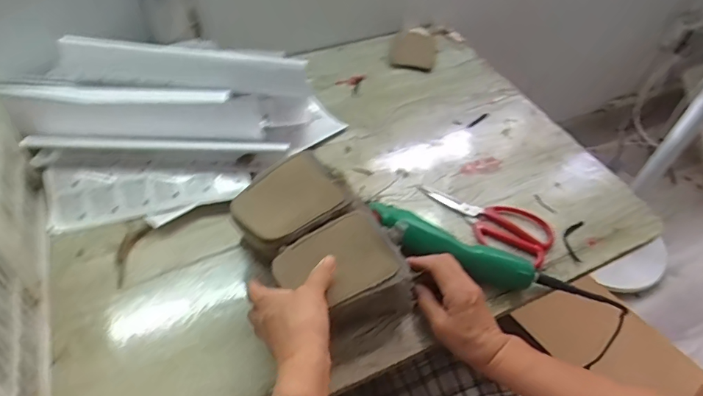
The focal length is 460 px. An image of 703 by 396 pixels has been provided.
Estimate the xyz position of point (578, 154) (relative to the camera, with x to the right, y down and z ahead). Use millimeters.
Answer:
(368, -71, 748)

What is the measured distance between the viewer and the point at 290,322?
391mm

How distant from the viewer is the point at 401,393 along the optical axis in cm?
56.0

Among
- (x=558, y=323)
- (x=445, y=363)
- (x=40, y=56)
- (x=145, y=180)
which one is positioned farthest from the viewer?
(x=558, y=323)

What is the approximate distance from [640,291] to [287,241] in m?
1.070

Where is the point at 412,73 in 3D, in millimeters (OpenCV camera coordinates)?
(118, -239, 889)

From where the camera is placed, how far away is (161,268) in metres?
0.568

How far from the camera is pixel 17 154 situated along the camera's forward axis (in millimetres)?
563

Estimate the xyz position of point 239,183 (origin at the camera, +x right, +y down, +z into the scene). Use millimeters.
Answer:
(-154, -20, 633)

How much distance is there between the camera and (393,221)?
58.2cm

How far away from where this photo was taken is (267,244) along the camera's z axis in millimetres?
496

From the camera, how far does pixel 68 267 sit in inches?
21.80

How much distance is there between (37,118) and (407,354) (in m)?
0.610

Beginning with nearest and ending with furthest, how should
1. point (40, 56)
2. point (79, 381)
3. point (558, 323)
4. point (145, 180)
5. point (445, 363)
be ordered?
point (79, 381) → point (445, 363) → point (145, 180) → point (40, 56) → point (558, 323)

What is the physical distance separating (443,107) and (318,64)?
313mm

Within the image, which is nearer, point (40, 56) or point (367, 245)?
point (367, 245)

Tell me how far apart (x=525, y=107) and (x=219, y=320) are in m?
0.626

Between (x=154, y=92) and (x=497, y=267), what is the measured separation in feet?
1.764

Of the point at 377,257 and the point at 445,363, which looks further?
the point at 445,363

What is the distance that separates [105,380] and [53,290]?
0.128 metres

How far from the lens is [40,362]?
461 millimetres

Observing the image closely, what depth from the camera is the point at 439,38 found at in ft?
3.315

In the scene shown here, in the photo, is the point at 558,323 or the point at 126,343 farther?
the point at 558,323
